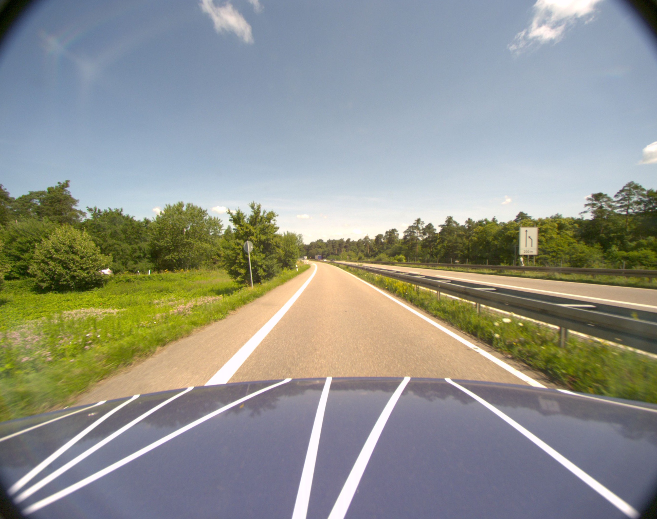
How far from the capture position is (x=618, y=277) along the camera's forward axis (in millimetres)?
10466

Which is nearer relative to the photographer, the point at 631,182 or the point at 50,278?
the point at 50,278

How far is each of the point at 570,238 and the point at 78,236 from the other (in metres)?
96.5

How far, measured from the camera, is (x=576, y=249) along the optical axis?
56.5m

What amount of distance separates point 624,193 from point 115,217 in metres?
120

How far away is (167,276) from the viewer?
104 ft

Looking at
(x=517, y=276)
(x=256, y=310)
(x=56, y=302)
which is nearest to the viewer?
(x=256, y=310)

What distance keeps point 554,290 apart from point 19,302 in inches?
1386

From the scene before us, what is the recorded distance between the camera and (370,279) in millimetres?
15581

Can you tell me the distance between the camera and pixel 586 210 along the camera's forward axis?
65357mm

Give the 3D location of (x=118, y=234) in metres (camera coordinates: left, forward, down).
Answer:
(37.36, 40.85, -4.91)

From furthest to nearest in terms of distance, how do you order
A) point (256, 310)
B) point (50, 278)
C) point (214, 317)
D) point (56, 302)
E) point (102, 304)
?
point (50, 278), point (56, 302), point (102, 304), point (256, 310), point (214, 317)

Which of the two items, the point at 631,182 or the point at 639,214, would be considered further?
the point at 631,182

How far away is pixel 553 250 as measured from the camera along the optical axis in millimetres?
58306

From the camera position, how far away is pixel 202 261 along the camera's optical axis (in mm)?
51937

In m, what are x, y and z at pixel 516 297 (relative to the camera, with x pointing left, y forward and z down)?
(-7.24, 8.95, 1.37)

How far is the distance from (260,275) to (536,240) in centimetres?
2038

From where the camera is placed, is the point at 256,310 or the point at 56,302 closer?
the point at 256,310

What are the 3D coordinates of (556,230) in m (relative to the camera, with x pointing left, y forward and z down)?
(-61.53, 62.58, -8.44)

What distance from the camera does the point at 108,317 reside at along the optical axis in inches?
481

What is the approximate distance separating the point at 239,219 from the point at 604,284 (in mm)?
21241

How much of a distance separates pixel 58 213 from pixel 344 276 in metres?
76.6

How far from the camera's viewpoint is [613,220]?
68064 mm
